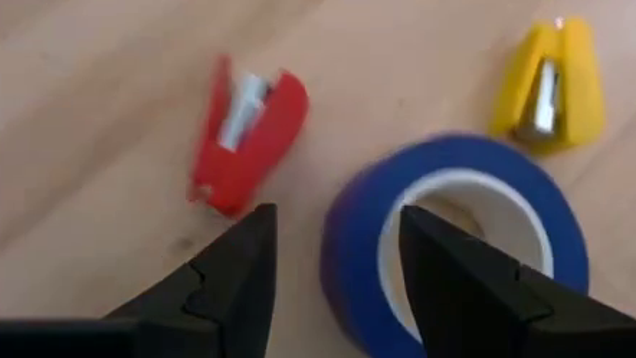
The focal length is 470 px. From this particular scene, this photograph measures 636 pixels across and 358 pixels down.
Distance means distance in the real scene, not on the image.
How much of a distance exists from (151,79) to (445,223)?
86 millimetres

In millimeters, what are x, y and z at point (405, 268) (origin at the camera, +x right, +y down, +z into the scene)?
(19, 19, 105)

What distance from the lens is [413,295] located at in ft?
0.326

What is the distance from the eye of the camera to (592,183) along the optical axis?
0.489 ft

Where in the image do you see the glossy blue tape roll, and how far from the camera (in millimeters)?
(361, 246), 108 millimeters

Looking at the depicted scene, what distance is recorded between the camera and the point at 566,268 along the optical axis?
0.383ft

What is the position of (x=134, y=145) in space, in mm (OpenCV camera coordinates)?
(-50, -9, 124)

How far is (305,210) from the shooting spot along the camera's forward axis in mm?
130

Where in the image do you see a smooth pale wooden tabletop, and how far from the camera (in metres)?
(12, 91), 0.119 metres

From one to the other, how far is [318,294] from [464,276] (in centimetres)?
5.9

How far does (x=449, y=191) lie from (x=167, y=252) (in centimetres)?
7.6

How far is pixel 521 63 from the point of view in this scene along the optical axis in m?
0.138

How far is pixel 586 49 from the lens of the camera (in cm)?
13.5

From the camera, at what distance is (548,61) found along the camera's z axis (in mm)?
135

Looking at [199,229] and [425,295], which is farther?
[199,229]

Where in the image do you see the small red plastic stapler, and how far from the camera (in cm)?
[246,137], 11.3 cm

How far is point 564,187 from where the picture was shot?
0.482 ft

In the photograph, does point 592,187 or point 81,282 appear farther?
point 592,187

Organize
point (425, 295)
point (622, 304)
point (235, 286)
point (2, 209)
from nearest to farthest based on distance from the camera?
point (235, 286) < point (425, 295) < point (2, 209) < point (622, 304)

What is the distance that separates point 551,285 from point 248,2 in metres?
0.109
